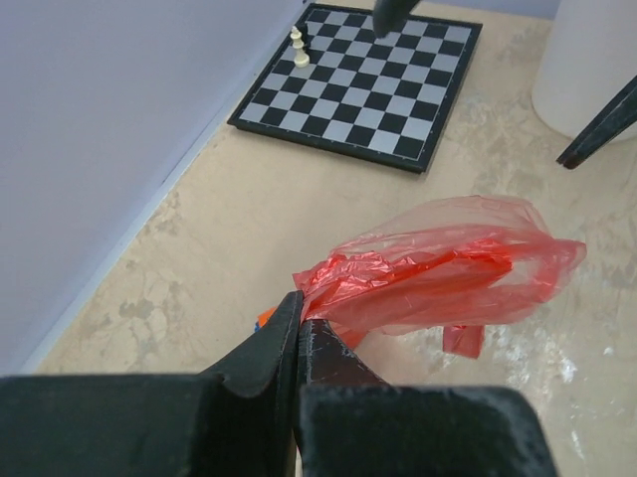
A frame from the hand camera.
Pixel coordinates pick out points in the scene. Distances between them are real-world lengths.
The segment joining pixel <44, 363> and pixel <45, 105> has a length of 0.31 m.
Looking at pixel <222, 198> and pixel <318, 353>, the one further back is pixel <222, 198>.
Pixel <124, 244> appears at a camera distance of 0.55 m.
Pixel <318, 353> and pixel <124, 244> sit about 0.54 m from each other.
The additional distance from the camera to pixel <412, 44>, beyond pixel <45, 105>, is 0.20 m.
Pixel <44, 363> appears at a camera distance of 0.49 m.
The z-distance from the camera to pixel <591, 350> is 0.40 m.
